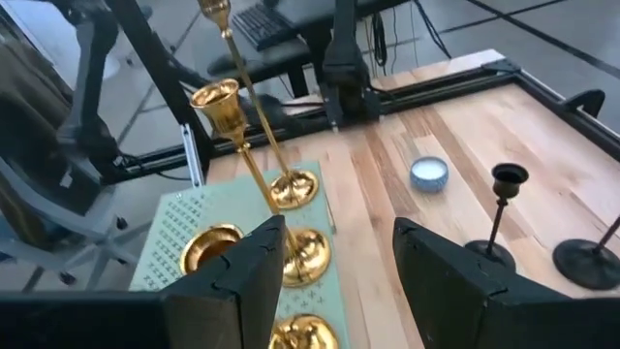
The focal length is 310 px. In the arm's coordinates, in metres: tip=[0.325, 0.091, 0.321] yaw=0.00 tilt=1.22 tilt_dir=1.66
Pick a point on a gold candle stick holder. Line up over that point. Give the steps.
Gold candle stick holder: pixel (294, 188)
Where the gripper would land: below the image
Offset right in the image ≈ -0.071 m
Offset up in the image ≈ 0.205 m
Image right, in the arm's axes = (cos(yaw), sin(yaw)) = (cos(0.00), sin(0.00)) = (1.000, 0.000)
Image up, in the arm's axes = (-sin(yaw), cos(yaw)) = (0.000, 1.000)
Move = offset right × image right + offset up × image up = -0.071 × (1.000, 0.000) + 0.205 × (0.000, 1.000) = (-0.071, 0.205) m
New position = tip + move = (0.325, 0.091) + (-0.071, 0.205) = (0.254, 0.296) m
Distance to move = √((-0.071)² + 0.205²) = 0.217 m
Lined up to begin with (within 0.02 m)? 0.217 ≥ 0.02, so no
